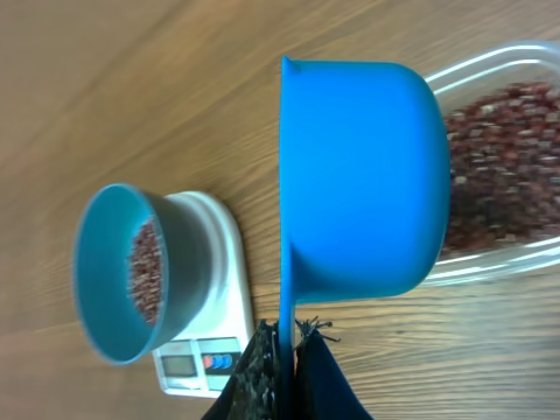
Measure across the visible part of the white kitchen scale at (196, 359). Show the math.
Real span: about 21.4 cm
Edges: (198, 396), (216, 199)
Span in pixels = sqrt((216 - 198)^2 + (396 - 199)^2) = 198 px
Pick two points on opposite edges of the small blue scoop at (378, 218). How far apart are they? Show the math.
Real span: about 4.3 cm
Edges: (281, 218), (447, 218)
Span in pixels = 447 - 281 = 166 px
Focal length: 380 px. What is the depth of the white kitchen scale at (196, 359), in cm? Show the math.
Depth = focal length * real span / span in pixels = 380 * 21.4 / 198 = 41.1 cm
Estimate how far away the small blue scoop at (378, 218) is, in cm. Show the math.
Depth = focal length * real span / span in pixels = 380 * 4.3 / 166 = 9.8 cm
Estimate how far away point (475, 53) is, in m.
0.275
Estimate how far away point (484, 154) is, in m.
0.236
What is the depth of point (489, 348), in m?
0.259
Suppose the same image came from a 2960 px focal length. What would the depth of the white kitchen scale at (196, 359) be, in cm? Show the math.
Depth = focal length * real span / span in pixels = 2960 * 21.4 / 198 = 319.9 cm
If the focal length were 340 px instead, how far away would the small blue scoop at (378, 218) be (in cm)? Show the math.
Depth = focal length * real span / span in pixels = 340 * 4.3 / 166 = 8.8 cm
